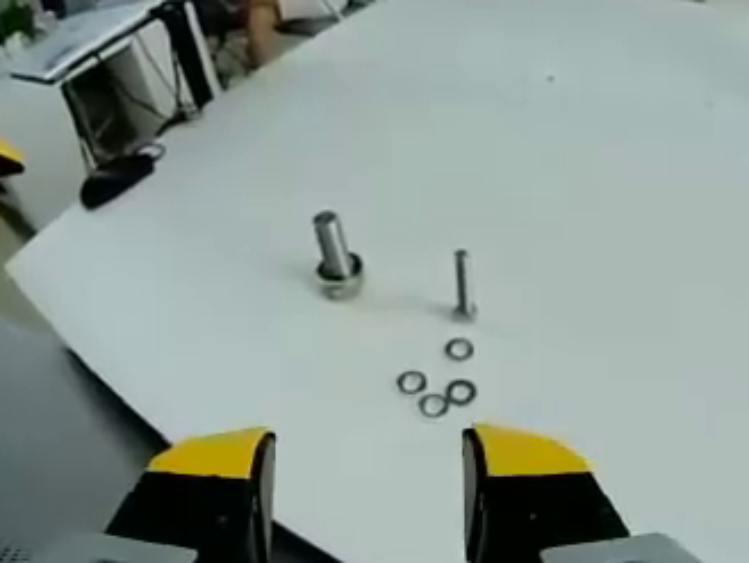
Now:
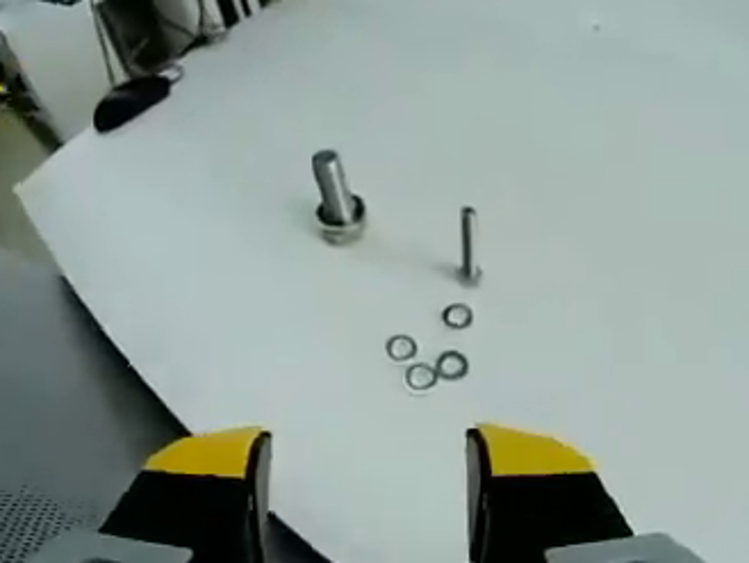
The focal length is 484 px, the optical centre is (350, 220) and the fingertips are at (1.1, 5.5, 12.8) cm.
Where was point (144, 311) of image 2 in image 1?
[149, 370]
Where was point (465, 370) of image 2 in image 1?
[473, 395]
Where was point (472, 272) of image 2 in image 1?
[468, 309]
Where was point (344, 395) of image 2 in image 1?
[363, 430]
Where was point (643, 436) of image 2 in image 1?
[642, 433]
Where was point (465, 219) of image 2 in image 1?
[459, 262]
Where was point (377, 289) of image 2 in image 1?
[380, 334]
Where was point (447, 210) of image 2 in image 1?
[441, 256]
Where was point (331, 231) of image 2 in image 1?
[331, 286]
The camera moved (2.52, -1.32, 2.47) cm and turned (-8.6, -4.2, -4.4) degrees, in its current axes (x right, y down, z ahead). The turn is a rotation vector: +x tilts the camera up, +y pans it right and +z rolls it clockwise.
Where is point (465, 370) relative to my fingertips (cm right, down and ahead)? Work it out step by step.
Same point in image 1: (473, 395)
Lens distortion: too large to triangulate
Depth ~ 25.9 cm
Right of the camera ~ 6.5 cm
Down from the camera ~ 8.5 cm
Offset = (right, down, depth) - fingertips = (6.5, 8.5, 25.9) - (1.1, 5.5, 12.8) = (5.4, 3.0, 13.1) cm
If I closed now, would that point be between the fingertips? no
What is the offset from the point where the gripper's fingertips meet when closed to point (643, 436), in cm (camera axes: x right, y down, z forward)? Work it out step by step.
Same point in image 1: (642, 433)
Lens distortion: too large to triangulate
Depth ~ 20.5 cm
Right of the camera ~ 15.7 cm
Down from the camera ~ 11.5 cm
Offset = (right, down, depth) - fingertips = (15.7, 11.5, 20.5) - (1.1, 5.5, 12.8) = (14.6, 6.0, 7.7) cm
If I closed now, would that point be between the fingertips? no
